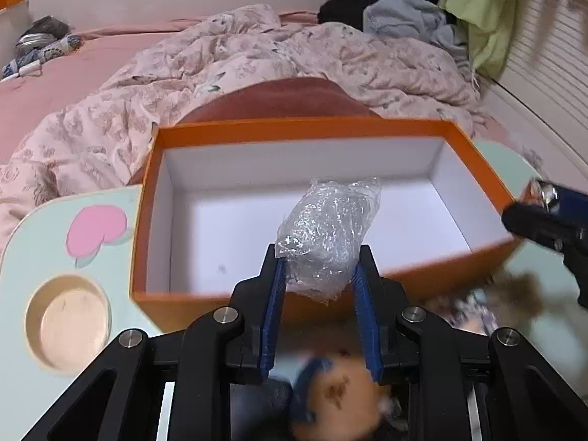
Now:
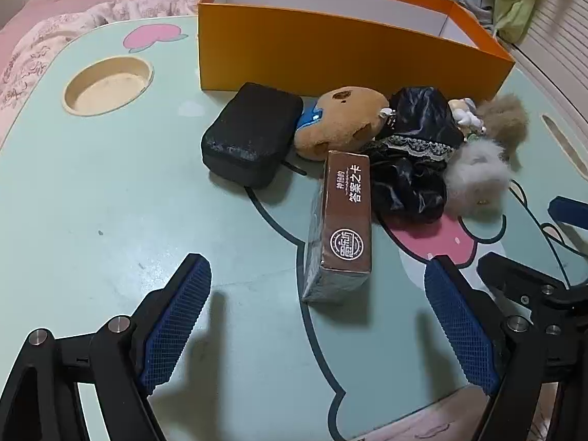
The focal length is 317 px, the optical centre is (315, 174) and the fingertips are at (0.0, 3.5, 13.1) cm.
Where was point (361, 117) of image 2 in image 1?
[365, 425]
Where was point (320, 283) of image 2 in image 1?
out of view
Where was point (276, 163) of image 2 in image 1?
out of view
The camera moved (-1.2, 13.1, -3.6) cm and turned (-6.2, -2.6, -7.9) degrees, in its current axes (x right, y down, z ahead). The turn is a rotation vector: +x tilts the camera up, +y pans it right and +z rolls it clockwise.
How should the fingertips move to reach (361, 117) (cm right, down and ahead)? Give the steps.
Same point in image 1: (365, 425)
Lens distortion: too large to triangulate
Estimated depth ≈ 15.6 cm
Right of the camera = (x − centre x) × depth / focal length = (361 − 315) × 15.6 / 317 = 2.3 cm
Down from the camera = (y − centre y) × depth / focal length = (117 − 174) × 15.6 / 317 = -2.8 cm
From the fingertips = (right, down, depth) − fingertips = (2.3, -2.8, 15.6) − (0.0, 3.5, 13.1) = (2.3, -6.3, 2.5) cm
Between the fingers? no
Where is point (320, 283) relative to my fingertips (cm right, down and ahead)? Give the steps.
Same point in image 1: out of view, so can't triangulate
Estimated depth ≈ 11.3 cm
Right of the camera = (x − centre x) × depth / focal length = (320 − 315) × 11.3 / 317 = 0.2 cm
Down from the camera = (y − centre y) × depth / focal length = (283 − 174) × 11.3 / 317 = 3.9 cm
From the fingertips = (right, down, depth) − fingertips = (0.2, 3.9, 11.3) − (0.0, 3.5, 13.1) = (0.2, 0.4, -1.8) cm
Between the fingers? yes
